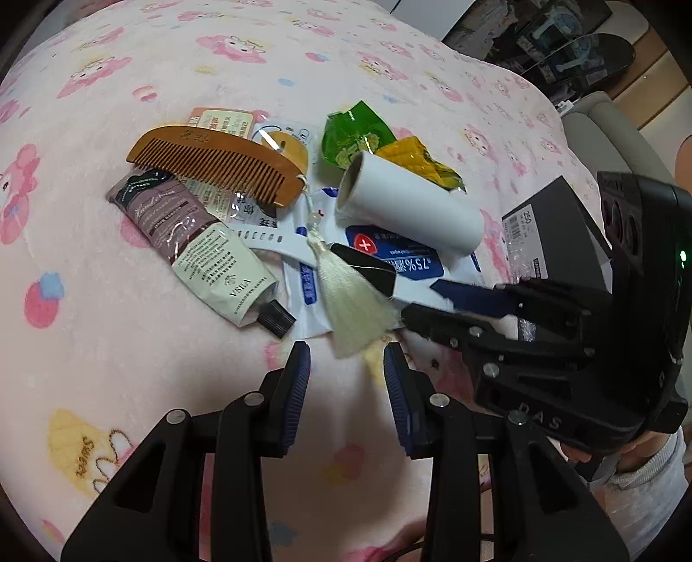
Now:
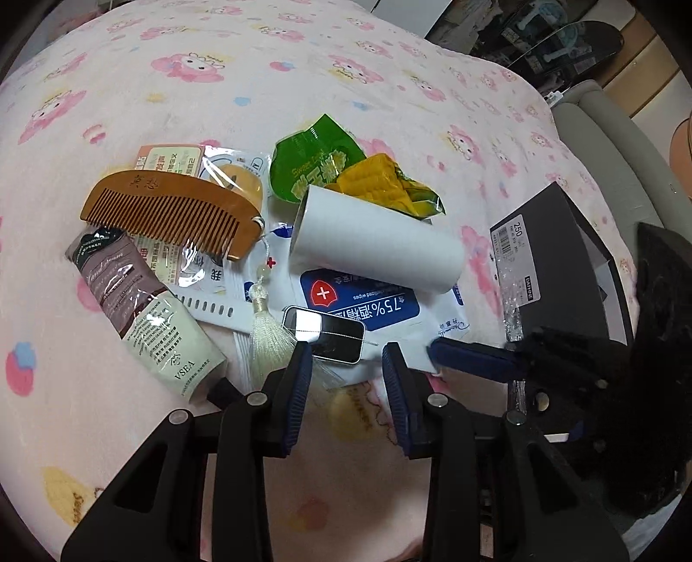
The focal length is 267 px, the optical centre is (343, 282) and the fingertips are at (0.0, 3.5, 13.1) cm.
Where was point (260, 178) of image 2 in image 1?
[306, 146]
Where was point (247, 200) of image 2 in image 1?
[293, 163]
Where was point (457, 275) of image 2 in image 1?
[477, 243]
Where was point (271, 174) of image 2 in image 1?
[323, 142]
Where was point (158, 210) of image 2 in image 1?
[208, 160]
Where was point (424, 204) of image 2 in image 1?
[451, 180]
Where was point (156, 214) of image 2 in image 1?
[206, 163]
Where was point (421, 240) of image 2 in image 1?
[452, 208]
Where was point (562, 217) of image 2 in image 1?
[569, 211]
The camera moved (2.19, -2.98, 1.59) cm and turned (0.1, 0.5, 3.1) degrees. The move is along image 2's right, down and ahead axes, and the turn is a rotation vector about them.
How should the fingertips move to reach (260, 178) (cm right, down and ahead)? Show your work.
In image 1: (306, 146)
Lens distortion: too large to triangulate
Depth ~ 16.3 cm
Right of the camera ~ -5.6 cm
Down from the camera ~ -7.0 cm
From the fingertips = (right, down, depth) - fingertips = (-5.6, -7.0, 16.3) - (0.0, 3.5, 13.1) = (-5.6, -10.5, 3.2) cm
Would the fingertips close on that exact spot? no
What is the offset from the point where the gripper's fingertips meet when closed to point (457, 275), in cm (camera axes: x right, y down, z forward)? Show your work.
In image 1: (477, 243)
Lens distortion: too large to triangulate
Depth ~ 15.0 cm
Right of the camera ~ 6.9 cm
Down from the camera ~ -0.4 cm
From the fingertips = (right, down, depth) - fingertips = (6.9, -0.4, 15.0) - (0.0, 3.5, 13.1) = (6.9, -3.9, 1.9) cm
Would the fingertips close on that exact spot? no
